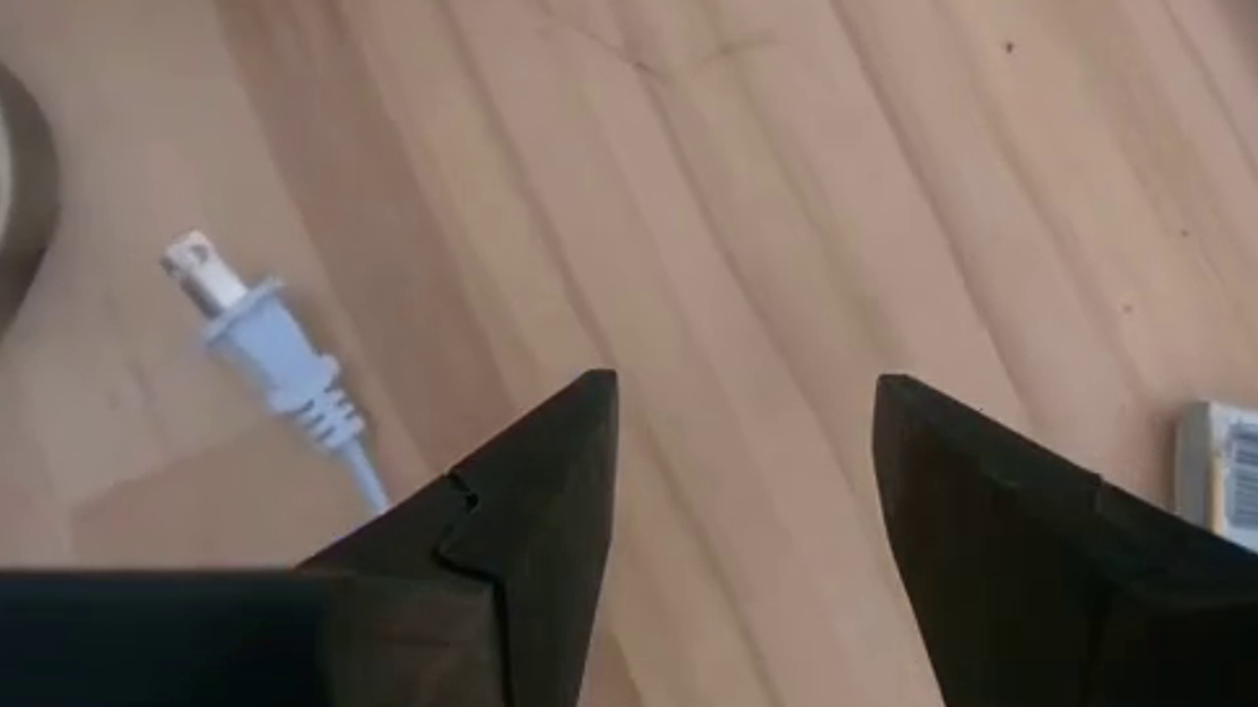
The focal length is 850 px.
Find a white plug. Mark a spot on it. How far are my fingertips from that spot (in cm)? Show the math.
Where the fingertips would meet: pixel (765, 404), depth ~ 10.9 cm
White plug: pixel (243, 339), depth ~ 17.3 cm
Forward = object depth - fingertip depth = 17.3 - 10.9 = 6.4 cm
Right of the fingertips ~ -10.1 cm
Down from the fingertips ~ -0.2 cm
Straight-line distance = sqrt(forward**2 + right**2 + down**2) = sqrt(6.4**2 + (-10.1)**2 + (-0.2)**2) = 12.0 cm
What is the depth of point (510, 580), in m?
0.060
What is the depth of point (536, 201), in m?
0.203
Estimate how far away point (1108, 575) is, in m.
0.060
